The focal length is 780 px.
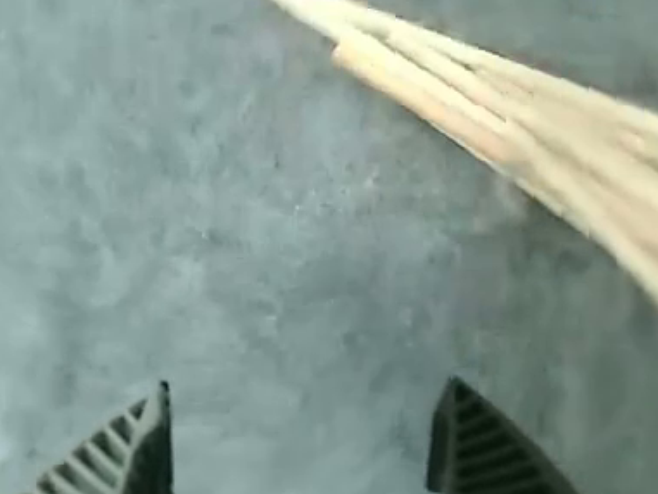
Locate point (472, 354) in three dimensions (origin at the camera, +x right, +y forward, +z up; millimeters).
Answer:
(34, 191, -26)

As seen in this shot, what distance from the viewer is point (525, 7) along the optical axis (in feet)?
0.69

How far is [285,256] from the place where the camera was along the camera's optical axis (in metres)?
0.19

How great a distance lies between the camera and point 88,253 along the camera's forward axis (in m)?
0.19

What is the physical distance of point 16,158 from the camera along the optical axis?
7.65 inches

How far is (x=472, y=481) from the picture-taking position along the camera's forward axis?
0.10 metres

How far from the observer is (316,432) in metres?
0.19

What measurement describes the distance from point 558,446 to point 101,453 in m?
0.12

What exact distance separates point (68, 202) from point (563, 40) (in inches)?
5.23

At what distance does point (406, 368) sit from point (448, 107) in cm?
6.3

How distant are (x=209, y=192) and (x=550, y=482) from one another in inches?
4.58

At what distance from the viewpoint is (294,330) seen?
190 millimetres

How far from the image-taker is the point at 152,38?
0.657 feet

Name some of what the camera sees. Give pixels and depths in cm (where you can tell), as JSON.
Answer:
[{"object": "bundled chopsticks", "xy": [534, 114]}, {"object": "grey mat", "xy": [14, 114], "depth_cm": 19.6}]

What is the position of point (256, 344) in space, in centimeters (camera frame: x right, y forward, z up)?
(-1.8, 18.9, -2.4)
